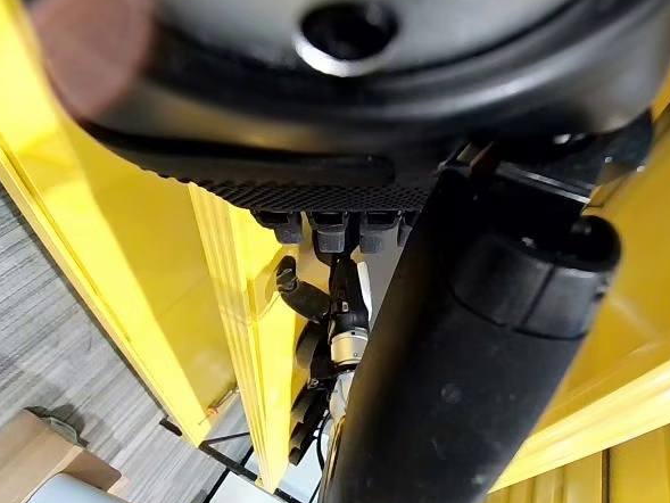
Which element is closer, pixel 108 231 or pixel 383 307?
pixel 383 307

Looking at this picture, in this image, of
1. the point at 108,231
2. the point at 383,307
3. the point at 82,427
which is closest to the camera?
the point at 383,307

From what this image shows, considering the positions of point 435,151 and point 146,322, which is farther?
point 146,322

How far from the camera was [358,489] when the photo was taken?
0.269 ft

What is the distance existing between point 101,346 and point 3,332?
269 millimetres

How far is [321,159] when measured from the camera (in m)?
0.065

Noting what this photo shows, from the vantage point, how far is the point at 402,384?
6.6 centimetres

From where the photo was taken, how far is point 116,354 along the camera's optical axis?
1107mm

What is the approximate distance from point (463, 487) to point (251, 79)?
0.087 m

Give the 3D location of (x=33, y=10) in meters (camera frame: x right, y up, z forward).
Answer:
(-0.040, 0.032, 0.050)

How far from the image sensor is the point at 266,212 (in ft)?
0.415

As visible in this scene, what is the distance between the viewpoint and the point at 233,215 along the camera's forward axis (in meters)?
0.338

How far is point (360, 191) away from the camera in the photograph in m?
0.092

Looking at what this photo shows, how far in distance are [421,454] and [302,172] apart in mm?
64

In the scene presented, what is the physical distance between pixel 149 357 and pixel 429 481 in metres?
1.066

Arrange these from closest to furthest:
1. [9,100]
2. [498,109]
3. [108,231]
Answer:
[498,109] → [9,100] → [108,231]

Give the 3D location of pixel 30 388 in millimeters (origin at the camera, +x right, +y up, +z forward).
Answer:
(-753, -341, 891)

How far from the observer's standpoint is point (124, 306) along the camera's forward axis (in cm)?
82.6

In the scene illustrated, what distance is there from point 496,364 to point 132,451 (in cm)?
171.2

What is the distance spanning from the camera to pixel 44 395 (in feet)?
3.073

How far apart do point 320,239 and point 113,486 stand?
50.23 inches

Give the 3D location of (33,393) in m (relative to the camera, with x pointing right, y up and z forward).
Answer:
(-0.756, -0.358, 0.904)

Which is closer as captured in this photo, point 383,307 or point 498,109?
point 498,109
